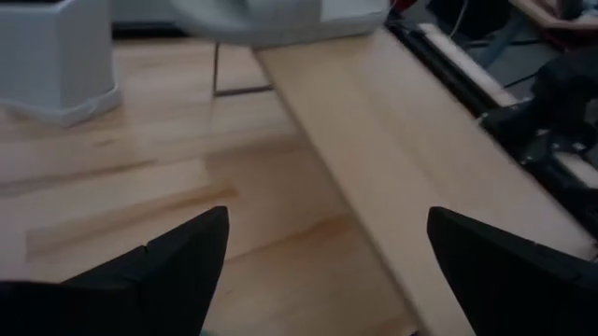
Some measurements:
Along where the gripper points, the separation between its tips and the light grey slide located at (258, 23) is 0.20 m.
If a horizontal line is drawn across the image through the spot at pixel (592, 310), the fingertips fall above it.
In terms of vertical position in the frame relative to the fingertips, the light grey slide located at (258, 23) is further up.
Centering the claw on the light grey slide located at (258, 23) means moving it 0.05 m to the left and 0.09 m up.
